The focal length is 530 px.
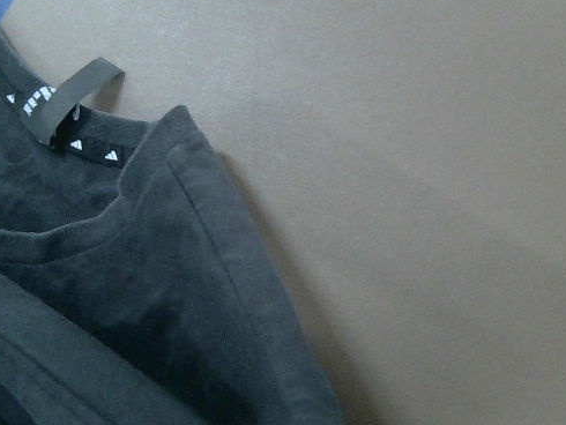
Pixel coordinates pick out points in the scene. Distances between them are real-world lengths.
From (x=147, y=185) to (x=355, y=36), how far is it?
114mm

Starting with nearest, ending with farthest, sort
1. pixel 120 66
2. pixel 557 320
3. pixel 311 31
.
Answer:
pixel 557 320 < pixel 311 31 < pixel 120 66

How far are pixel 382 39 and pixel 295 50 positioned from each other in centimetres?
4.0

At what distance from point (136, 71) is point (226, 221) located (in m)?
0.104

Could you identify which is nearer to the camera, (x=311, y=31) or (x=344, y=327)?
(x=344, y=327)

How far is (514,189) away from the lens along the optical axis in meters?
0.212

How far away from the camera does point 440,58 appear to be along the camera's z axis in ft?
0.755

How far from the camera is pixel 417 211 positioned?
220 millimetres

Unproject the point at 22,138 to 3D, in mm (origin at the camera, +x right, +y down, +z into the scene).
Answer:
(-136, -39, 277)

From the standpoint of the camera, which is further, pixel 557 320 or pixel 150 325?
pixel 150 325

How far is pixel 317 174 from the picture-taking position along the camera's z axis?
23.4 centimetres

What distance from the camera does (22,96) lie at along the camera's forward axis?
278mm

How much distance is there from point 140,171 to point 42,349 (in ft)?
0.276

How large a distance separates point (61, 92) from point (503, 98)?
207 mm

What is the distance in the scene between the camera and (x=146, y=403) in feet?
0.633

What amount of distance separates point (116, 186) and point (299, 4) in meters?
0.122

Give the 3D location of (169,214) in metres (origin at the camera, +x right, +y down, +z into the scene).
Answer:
(-0.049, 0.001, 0.227)

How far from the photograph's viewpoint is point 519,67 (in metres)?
0.221

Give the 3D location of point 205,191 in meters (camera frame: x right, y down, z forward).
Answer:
(-0.033, -0.009, 0.222)

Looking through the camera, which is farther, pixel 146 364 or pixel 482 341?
pixel 146 364

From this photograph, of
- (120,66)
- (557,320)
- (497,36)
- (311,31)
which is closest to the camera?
(557,320)

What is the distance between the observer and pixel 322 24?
247 mm

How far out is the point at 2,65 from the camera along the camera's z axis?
286 mm
